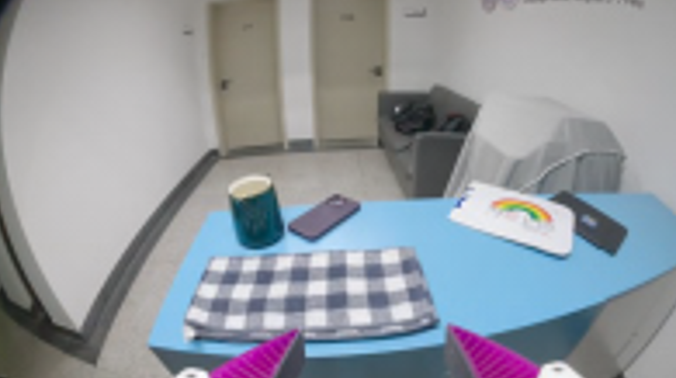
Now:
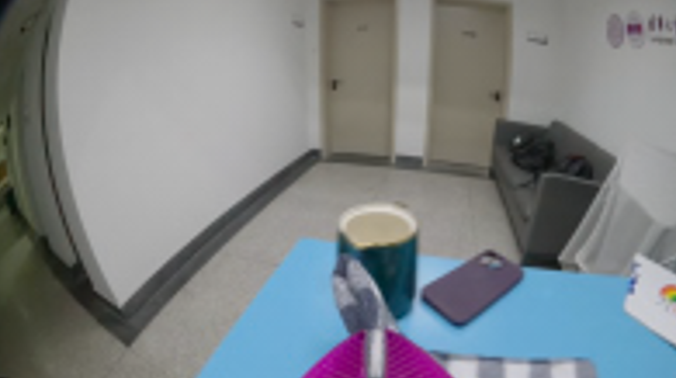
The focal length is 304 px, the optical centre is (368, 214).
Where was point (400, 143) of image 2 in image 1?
[291, 130]
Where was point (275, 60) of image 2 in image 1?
[169, 71]
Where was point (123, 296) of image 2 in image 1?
[79, 319]
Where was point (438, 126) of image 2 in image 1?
[325, 108]
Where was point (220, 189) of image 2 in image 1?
[136, 202]
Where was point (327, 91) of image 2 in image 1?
[218, 92]
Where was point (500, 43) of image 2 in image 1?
[378, 22]
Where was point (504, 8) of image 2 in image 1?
out of view
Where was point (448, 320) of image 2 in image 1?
[308, 237]
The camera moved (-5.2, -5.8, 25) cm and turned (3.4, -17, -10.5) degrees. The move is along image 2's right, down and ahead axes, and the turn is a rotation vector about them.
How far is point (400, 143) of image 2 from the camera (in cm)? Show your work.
Same point in image 1: (291, 130)
Lens distortion: small
Corrected for the turn = (291, 130) rotated by (-3.4, 17, 10.5) degrees = (397, 147)
Parallax in y = 147 - 143 = 4 px, too small to triangulate
Depth ≈ 362.0 cm
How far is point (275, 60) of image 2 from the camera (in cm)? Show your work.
Same point in image 1: (169, 71)
Lens distortion: too large to triangulate
Depth ≈ 272.5 cm
